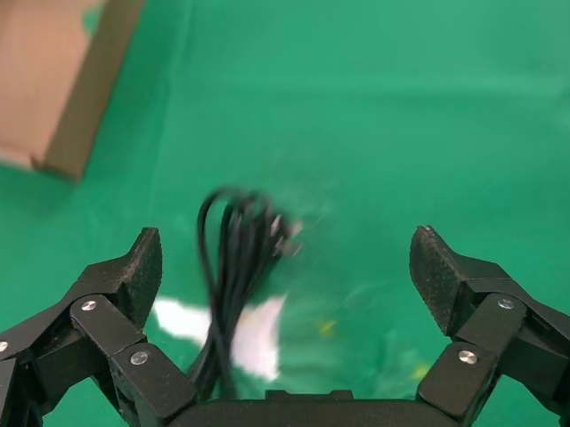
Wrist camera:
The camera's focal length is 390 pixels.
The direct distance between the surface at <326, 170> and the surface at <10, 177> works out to 29.3 centimetres.
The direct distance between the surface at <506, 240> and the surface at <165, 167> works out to 27.0 centimetres.
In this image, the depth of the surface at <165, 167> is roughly 32.7 centimetres.
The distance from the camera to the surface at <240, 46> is 33.6 centimetres.
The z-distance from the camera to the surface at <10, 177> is 34.7 centimetres.
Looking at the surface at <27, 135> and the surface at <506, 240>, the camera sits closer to the surface at <506, 240>.
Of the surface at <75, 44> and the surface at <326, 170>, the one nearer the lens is the surface at <326, 170>.
